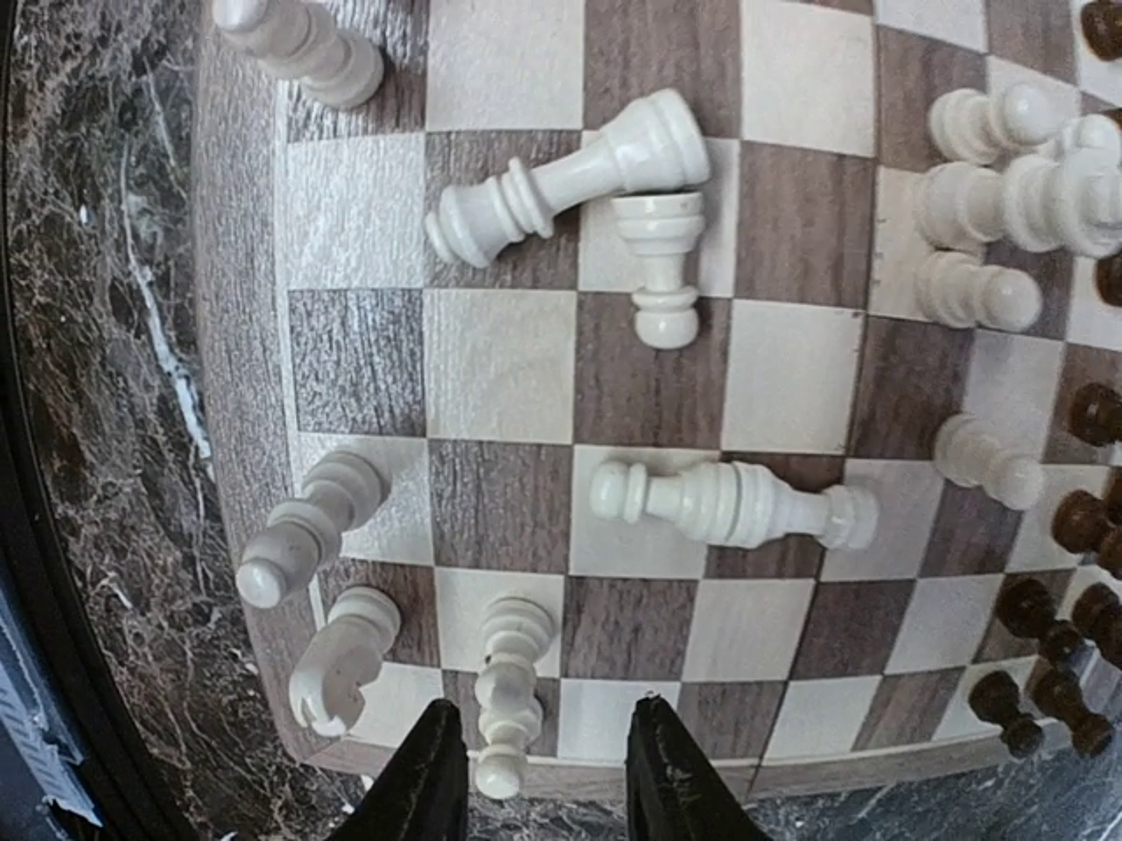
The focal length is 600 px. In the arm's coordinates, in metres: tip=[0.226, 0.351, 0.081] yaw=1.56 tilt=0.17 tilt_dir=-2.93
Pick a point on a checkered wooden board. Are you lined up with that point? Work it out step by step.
Checkered wooden board: at (493, 384)
Spot straight below the gripper: (553, 603)
Offset right in the image: about -0.012 m
Offset up in the image: about 0.051 m
Image right, in the arm's axes = (cos(yaw), sin(yaw)) = (cos(1.56), sin(1.56)) = (0.011, 1.000)
Image up, in the arm's axes = (-sin(yaw), cos(yaw)) = (-1.000, 0.011)
Move = offset right * image right + offset up * image up = -0.012 * (0.011, 1.000) + 0.051 * (-1.000, 0.011) = (-0.051, -0.011) m
Target = tip + move = (0.226, 0.351) + (-0.051, -0.011) = (0.175, 0.340) m
Distance to move = sqrt((-0.051)^2 + (-0.011)^2) = 0.052 m
Lined up (within 0.02 m)? 0.052 >= 0.02, so no
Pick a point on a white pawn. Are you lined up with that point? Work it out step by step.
White pawn: at (972, 456)
Spot straight below the gripper: (553, 603)
Offset right in the image: about 0.088 m
Offset up in the image: about 0.040 m
Image right, in the arm's axes = (cos(yaw), sin(yaw)) = (cos(1.56), sin(1.56)) = (0.011, 1.000)
Image up, in the arm's axes = (-sin(yaw), cos(yaw)) = (-1.000, 0.011)
Move = offset right * image right + offset up * image up = 0.088 * (0.011, 1.000) + 0.040 * (-1.000, 0.011) = (-0.039, 0.088) m
Target = tip + move = (0.226, 0.351) + (-0.039, 0.088) = (0.187, 0.439) m
Distance to move = sqrt((-0.039)^2 + 0.088^2) = 0.096 m
Lined up (within 0.02 m)? 0.096 >= 0.02, so no
